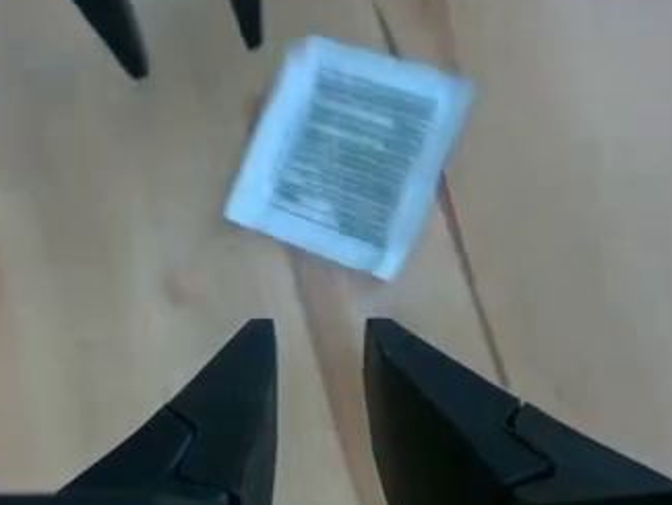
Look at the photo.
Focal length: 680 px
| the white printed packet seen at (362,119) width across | 53 mm |
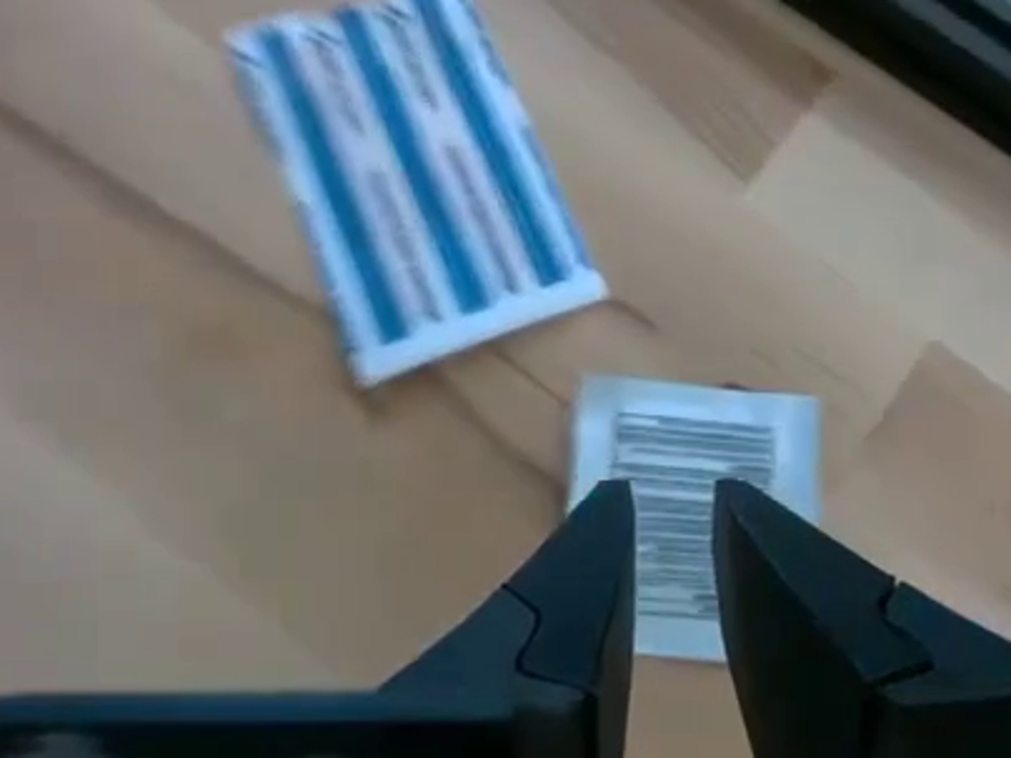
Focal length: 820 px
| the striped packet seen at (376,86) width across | 56 mm |
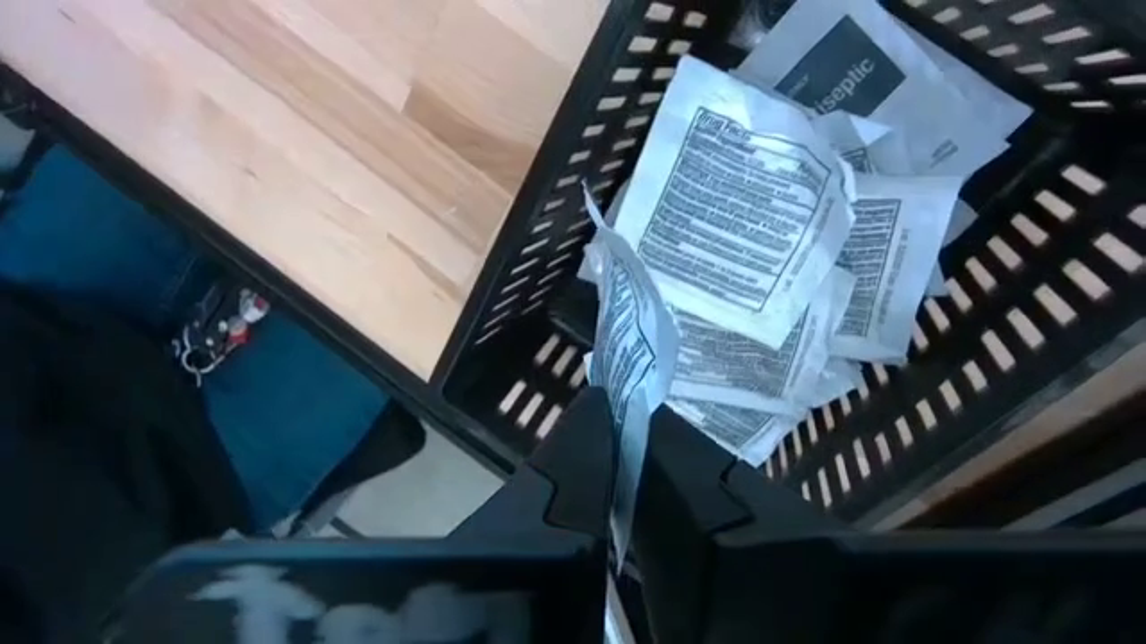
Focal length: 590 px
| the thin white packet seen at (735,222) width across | 49 mm |
